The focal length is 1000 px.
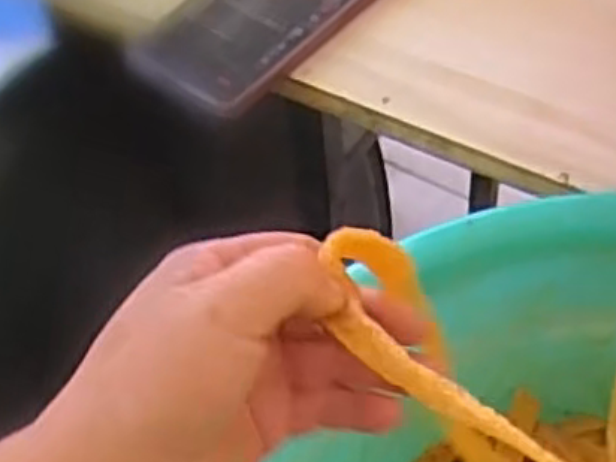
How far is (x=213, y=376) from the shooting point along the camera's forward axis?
293 mm

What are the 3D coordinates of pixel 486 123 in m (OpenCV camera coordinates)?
(0.093, -0.056, 0.520)

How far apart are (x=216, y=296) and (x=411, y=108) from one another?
0.254 meters

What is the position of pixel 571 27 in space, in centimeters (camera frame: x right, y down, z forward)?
(14.9, -11.5, 56.8)

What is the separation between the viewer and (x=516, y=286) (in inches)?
19.35

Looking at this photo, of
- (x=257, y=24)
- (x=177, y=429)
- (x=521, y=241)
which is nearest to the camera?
(x=177, y=429)

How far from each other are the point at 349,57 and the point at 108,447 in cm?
31.3

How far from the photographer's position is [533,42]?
0.563m

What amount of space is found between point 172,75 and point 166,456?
27.0cm

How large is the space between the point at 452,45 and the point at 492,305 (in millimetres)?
155

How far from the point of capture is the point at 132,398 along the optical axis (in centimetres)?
28.6

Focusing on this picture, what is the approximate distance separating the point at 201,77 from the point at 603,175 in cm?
20.7

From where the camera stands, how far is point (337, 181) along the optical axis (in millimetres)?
820

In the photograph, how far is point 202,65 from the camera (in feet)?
1.710

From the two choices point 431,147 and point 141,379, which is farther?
point 431,147

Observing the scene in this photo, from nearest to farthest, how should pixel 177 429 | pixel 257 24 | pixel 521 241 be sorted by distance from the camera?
pixel 177 429 → pixel 521 241 → pixel 257 24

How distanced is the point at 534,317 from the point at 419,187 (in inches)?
34.52

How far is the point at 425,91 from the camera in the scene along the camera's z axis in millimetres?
533

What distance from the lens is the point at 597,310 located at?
50.9 centimetres

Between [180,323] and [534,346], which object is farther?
[534,346]

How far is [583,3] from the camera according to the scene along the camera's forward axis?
57.8cm

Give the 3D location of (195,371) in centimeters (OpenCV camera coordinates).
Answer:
(-3.3, 4.1, 29.0)
